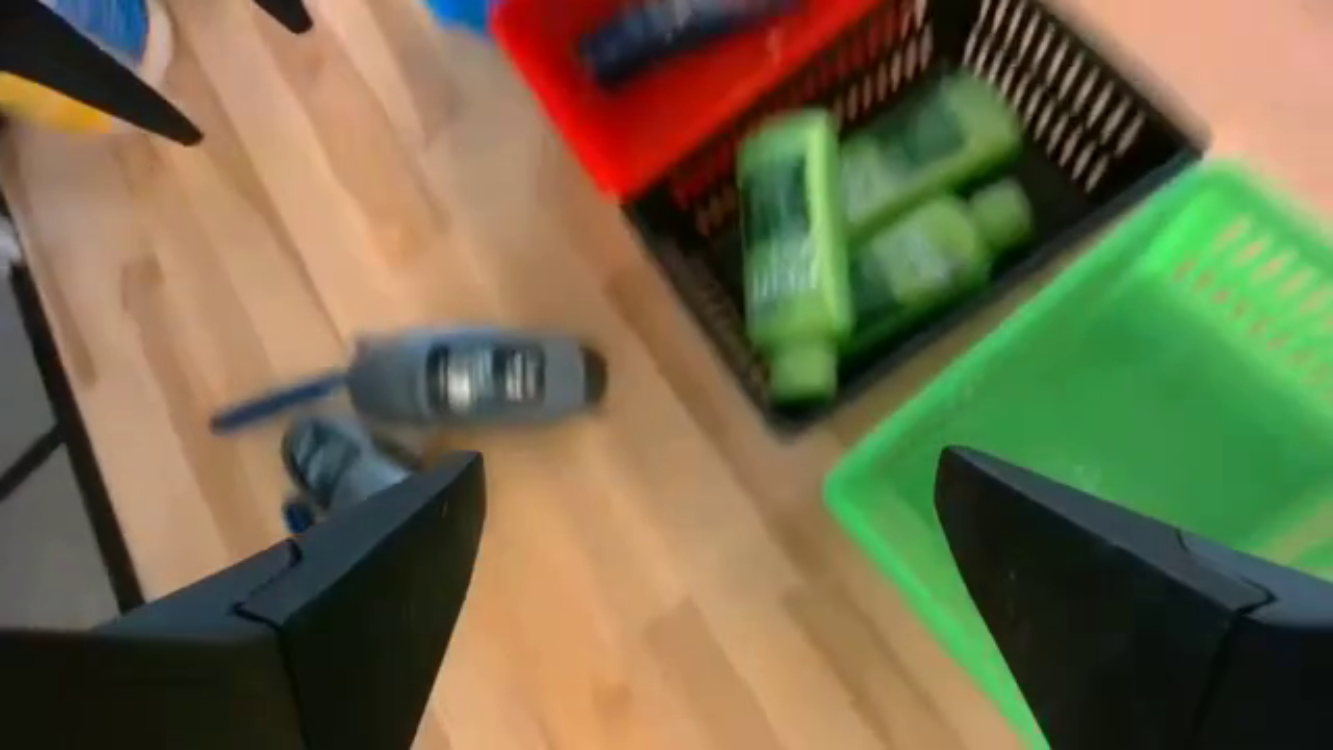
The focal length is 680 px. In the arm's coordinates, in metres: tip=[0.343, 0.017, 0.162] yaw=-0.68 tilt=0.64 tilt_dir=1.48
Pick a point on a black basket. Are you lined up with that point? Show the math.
Black basket: at (1109, 148)
Where the gripper would land if lowered vertically: (834, 485)
Error right in the image: about 0.090 m
Error up in the image: about 0.111 m
Image right, in the arm's axes = (cos(yaw), sin(yaw)) = (cos(-0.68), sin(-0.68)) = (0.778, -0.629)
Image up, in the arm's axes = (-sin(yaw), cos(yaw)) = (0.629, 0.778)
Move = error right * image right + error up * image up = 0.090 * (0.778, -0.629) + 0.111 * (0.629, 0.778) = (0.140, 0.030) m
New position = tip + move = (0.343, 0.017) + (0.140, 0.030) = (0.483, 0.047) m
Distance to move = sqrt(0.140^2 + 0.030^2) = 0.143 m
Lined up (within 0.02 m)? 0.143 >= 0.02, so no
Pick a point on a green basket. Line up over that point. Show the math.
Green basket: at (1146, 388)
Where the gripper would land if lowered vertically: (834, 485)
Error right in the image: about 0.100 m
Error up in the image: about 0.033 m
Image right, in the arm's axes = (cos(yaw), sin(yaw)) = (cos(-0.68), sin(-0.68)) = (0.778, -0.629)
Image up, in the arm's axes = (-sin(yaw), cos(yaw)) = (0.629, 0.778)
Move = error right * image right + error up * image up = 0.100 * (0.778, -0.629) + 0.033 * (0.629, 0.778) = (0.099, -0.037) m
New position = tip + move = (0.343, 0.017) + (0.099, -0.037) = (0.442, -0.020) m
Distance to move = sqrt(0.099^2 + (-0.037)^2) = 0.106 m
Already lined up (within 0.02 m)? 0.106 >= 0.02, so no
